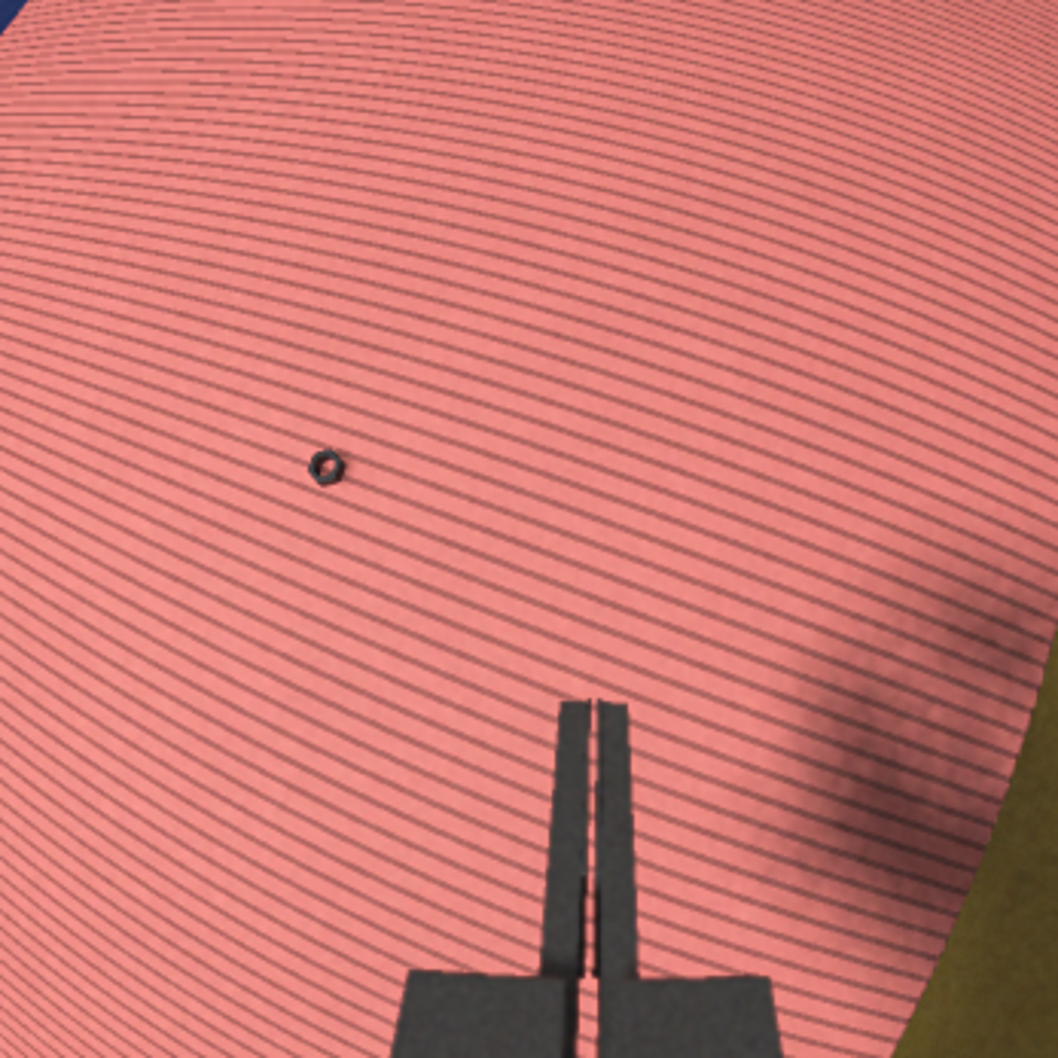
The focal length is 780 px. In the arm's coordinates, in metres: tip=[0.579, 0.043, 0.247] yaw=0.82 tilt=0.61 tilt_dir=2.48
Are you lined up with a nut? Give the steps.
Nut: at (336, 468)
Going straight down, the gripper lands at: (623, 716)
Gap right in the image ≈ -0.111 m
Gap up in the image ≈ 0.091 m
Image right, in the arm's axes = (cos(yaw), sin(yaw)) = (cos(0.82), sin(0.82)) = (0.682, 0.731)
Image up, in the arm's axes = (-sin(yaw), cos(yaw)) = (-0.731, 0.682)
Move = gap right × image right + gap up × image up = -0.111 × (0.682, 0.731) + 0.091 × (-0.731, 0.682) = (-0.142, -0.019) m
New position = tip + move = (0.579, 0.043) + (-0.142, -0.019) = (0.437, 0.024) m
Distance to move = √((-0.142)² + (-0.019)²) = 0.143 m
Lined up (within 0.02 m)? 0.143 ≥ 0.02, so no
